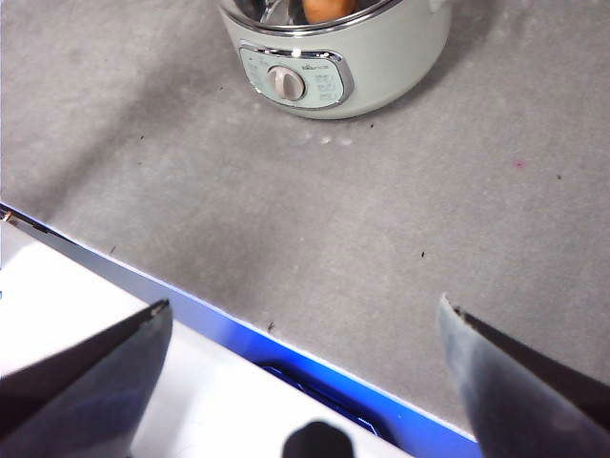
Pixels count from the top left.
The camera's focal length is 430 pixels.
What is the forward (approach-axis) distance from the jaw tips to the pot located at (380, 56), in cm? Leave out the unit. 31.7
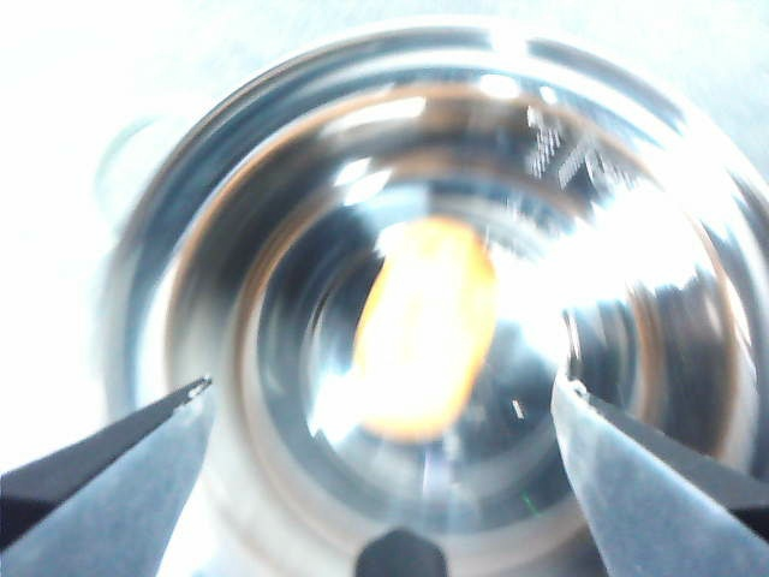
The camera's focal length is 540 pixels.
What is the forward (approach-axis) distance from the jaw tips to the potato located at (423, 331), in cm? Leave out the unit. 9.7
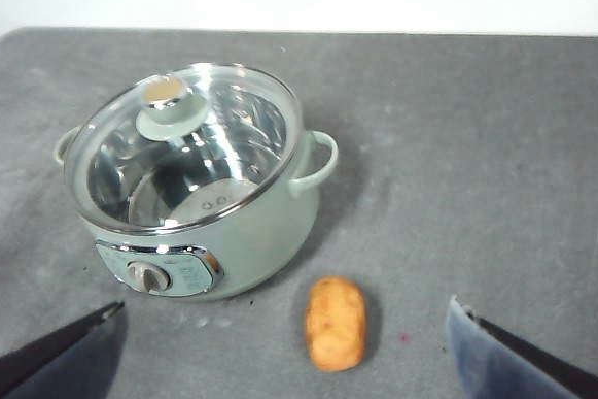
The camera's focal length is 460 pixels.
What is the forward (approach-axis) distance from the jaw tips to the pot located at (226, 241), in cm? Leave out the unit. 25.7
